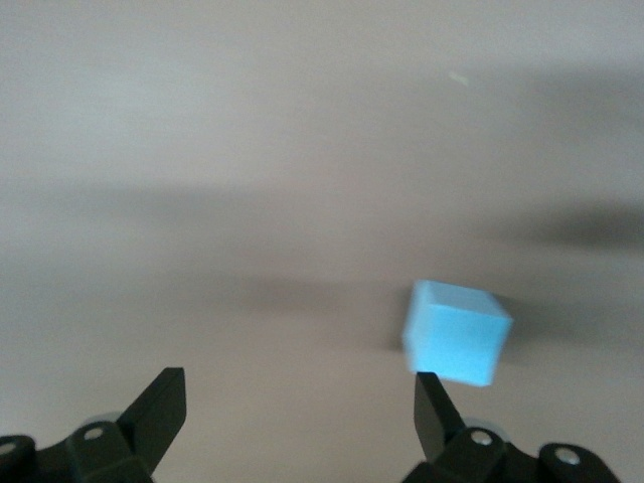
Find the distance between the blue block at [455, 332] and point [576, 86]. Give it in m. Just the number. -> 0.212
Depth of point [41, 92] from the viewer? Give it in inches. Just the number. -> 13.8
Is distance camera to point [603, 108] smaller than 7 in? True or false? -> False.
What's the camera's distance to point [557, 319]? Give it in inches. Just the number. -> 13.4
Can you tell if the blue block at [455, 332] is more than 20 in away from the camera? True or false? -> False.
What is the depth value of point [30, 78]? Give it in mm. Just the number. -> 349
